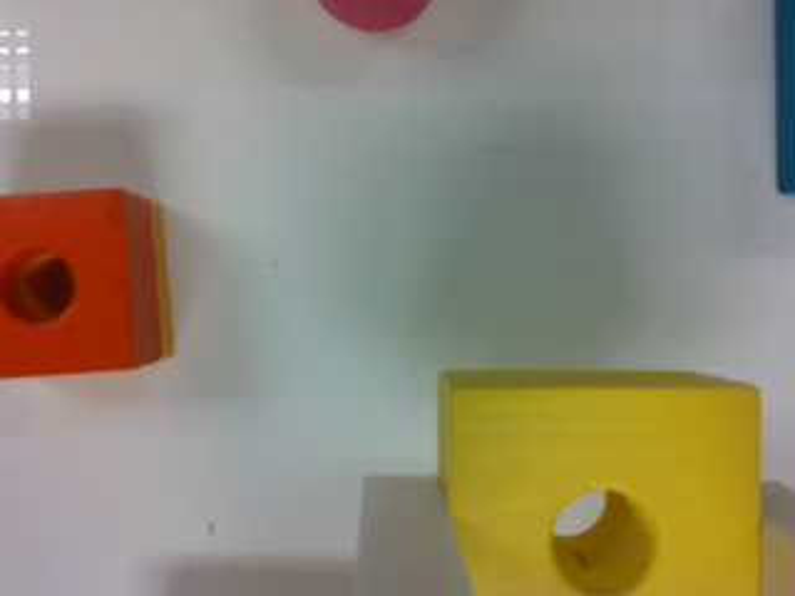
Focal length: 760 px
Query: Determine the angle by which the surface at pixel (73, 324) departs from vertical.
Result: 89 degrees
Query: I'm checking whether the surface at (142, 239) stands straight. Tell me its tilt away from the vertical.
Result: 0 degrees
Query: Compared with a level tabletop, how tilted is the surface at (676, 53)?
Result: 0 degrees
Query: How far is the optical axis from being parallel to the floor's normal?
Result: 1 degree
